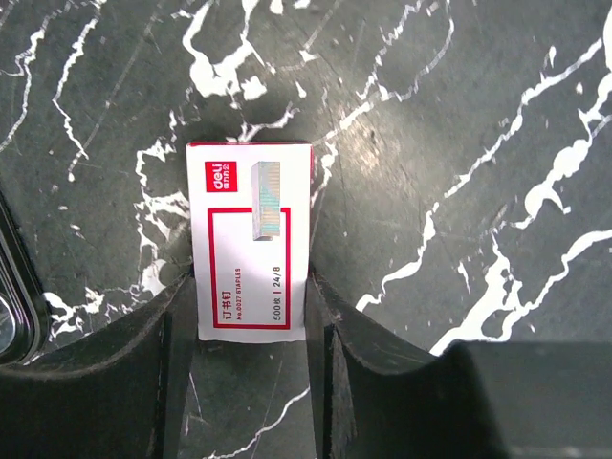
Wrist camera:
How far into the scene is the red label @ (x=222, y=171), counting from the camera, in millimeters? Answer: Approximately 131 mm.
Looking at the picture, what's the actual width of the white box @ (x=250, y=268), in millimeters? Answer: Probably around 38 mm.
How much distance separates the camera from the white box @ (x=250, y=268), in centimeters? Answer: Roughly 14 cm from the viewpoint.
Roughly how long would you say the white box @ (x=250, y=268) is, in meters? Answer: Approximately 0.07 m.
